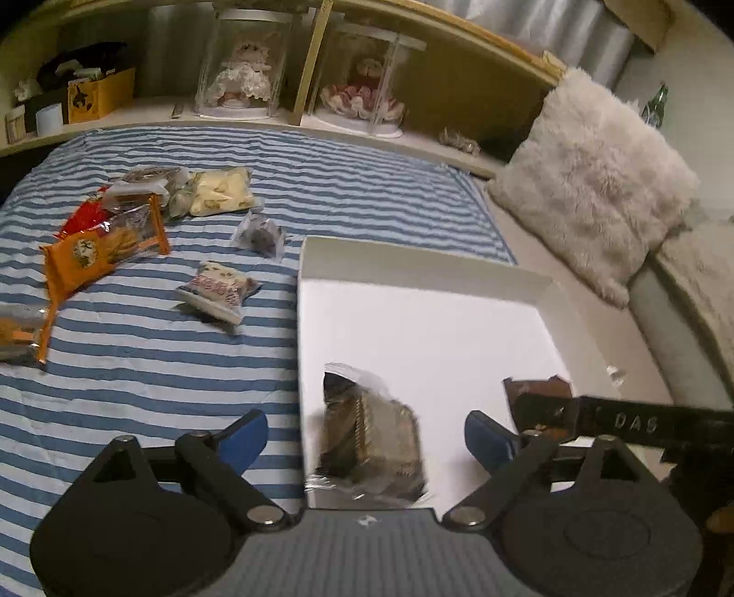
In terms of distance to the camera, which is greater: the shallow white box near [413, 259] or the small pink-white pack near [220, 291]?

The shallow white box is farther.

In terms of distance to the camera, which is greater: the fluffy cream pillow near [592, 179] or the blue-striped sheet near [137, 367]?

The fluffy cream pillow is farther.

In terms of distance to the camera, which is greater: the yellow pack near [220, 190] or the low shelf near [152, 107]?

The low shelf is farther.

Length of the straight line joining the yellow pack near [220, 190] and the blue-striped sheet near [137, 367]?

About 22.4 centimeters apart.

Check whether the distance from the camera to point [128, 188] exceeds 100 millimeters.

yes

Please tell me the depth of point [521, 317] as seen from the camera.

The depth is 40.2 centimeters.

